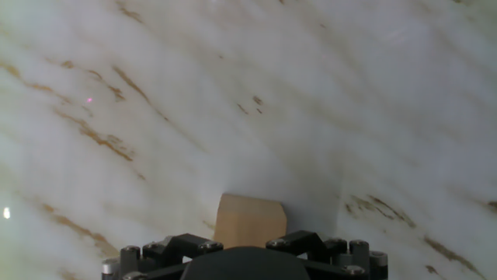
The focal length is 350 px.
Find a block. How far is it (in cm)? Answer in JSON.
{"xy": [251, 221], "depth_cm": 29.3}
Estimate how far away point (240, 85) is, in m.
0.345
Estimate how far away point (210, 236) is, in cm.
35.4
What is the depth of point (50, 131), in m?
0.343
